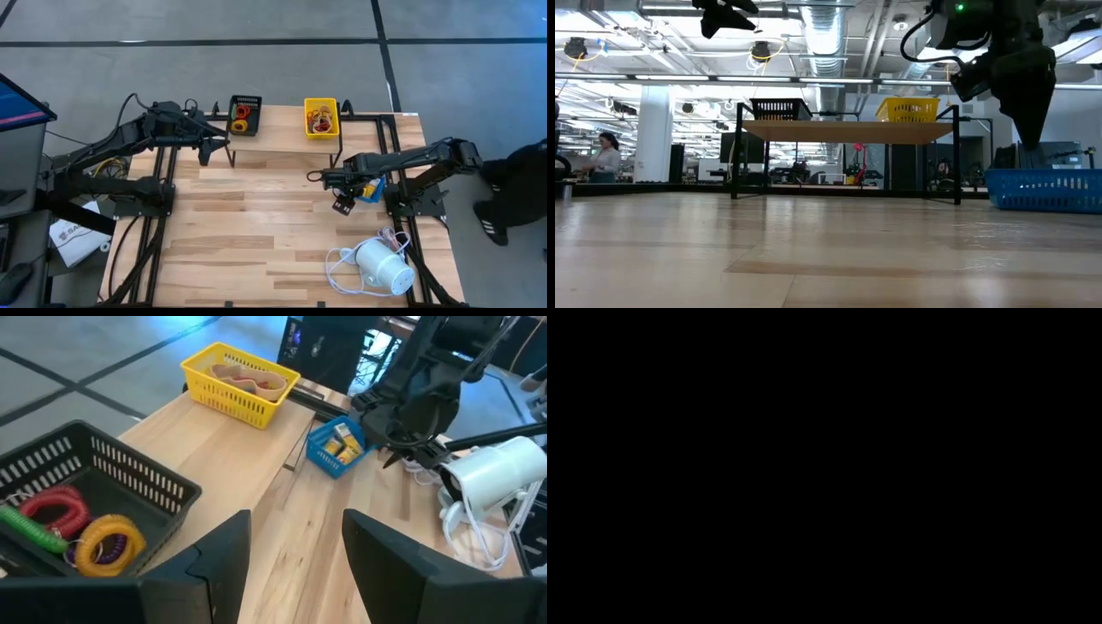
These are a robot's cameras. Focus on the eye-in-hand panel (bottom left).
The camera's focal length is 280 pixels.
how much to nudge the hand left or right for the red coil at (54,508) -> left: 21.8 cm
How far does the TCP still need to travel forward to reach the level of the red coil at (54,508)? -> about 13.2 cm
